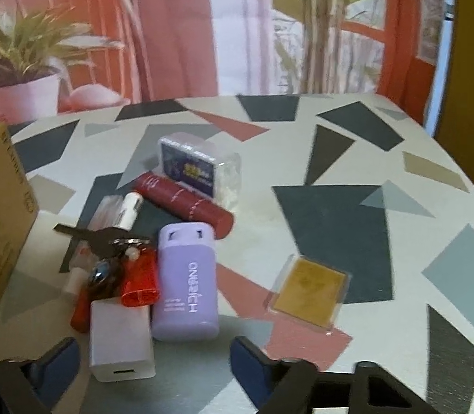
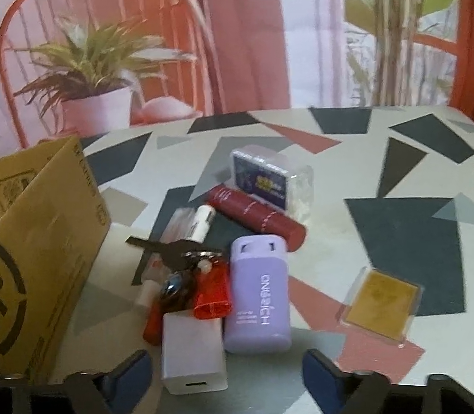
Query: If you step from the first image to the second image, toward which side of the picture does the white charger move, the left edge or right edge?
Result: right edge
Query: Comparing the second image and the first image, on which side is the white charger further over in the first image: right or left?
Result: left
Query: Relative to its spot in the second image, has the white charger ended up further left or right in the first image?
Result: left
